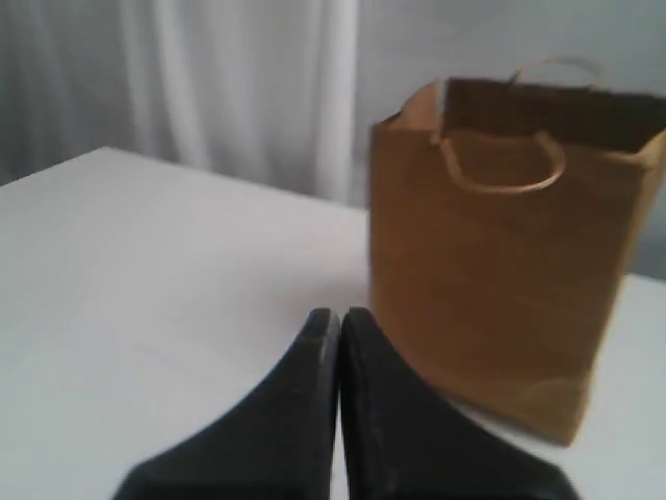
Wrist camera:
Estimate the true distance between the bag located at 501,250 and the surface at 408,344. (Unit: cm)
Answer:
14.0
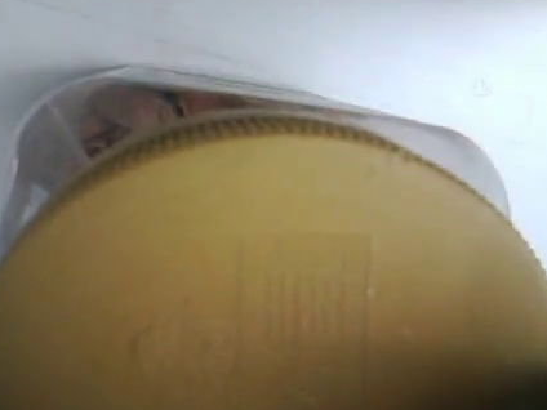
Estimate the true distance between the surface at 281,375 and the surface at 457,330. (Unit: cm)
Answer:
2.3
